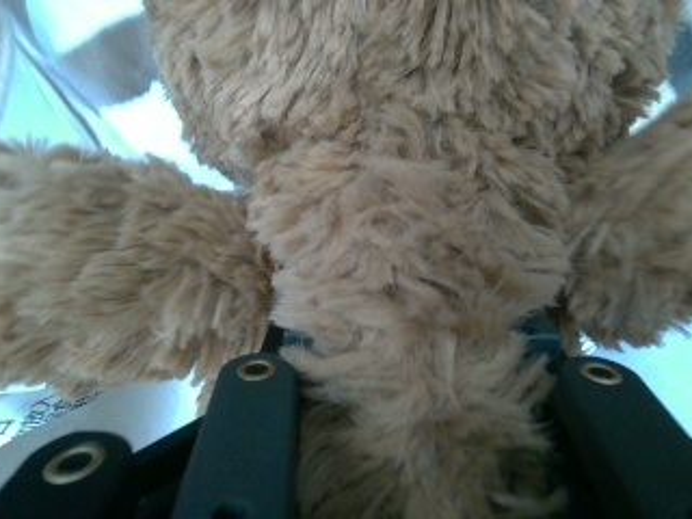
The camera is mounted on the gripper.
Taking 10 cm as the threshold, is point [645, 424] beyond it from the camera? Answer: no
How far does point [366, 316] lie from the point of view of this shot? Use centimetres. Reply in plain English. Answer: Approximately 7.8 cm.
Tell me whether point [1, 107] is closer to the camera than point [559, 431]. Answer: no
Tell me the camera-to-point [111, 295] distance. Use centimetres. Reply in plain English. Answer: Roughly 9.6 cm.
